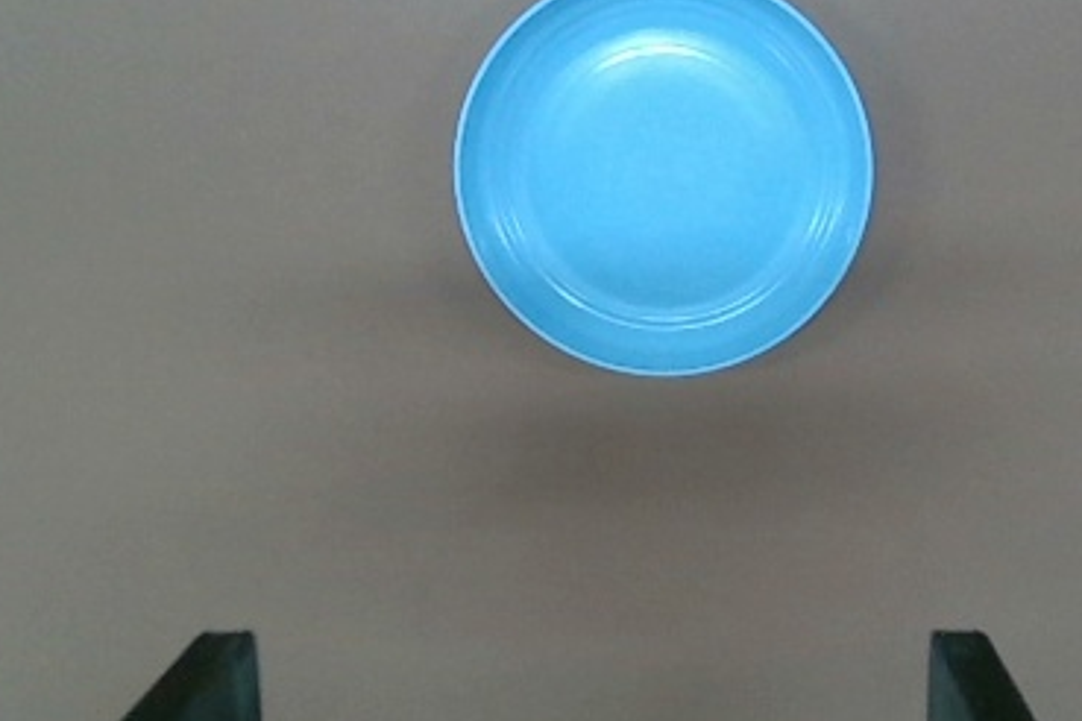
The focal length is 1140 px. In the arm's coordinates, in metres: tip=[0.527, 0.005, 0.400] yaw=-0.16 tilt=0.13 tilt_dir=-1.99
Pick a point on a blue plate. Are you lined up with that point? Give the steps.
Blue plate: pixel (664, 162)
Spot straight below the gripper: (673, 181)
Error right in the picture ≈ -0.005 m
Error up in the picture ≈ 0.009 m
Picture right, in the arm's axes = (cos(yaw), sin(yaw)) = (cos(-0.16), sin(-0.16)) = (0.987, -0.159)
Picture up, in the arm's axes = (-sin(yaw), cos(yaw)) = (0.159, 0.987)
Move = error right · picture right + error up · picture up = -0.005 · (0.987, -0.159) + 0.009 · (0.159, 0.987) = (-0.004, 0.010) m
New position = tip + move = (0.527, 0.005) + (-0.004, 0.010) = (0.523, 0.015) m
Length of the move = √((-0.004)² + 0.010²) = 0.011 m
Lined up (within 0.02 m)? 0.011 < 0.02, so yes
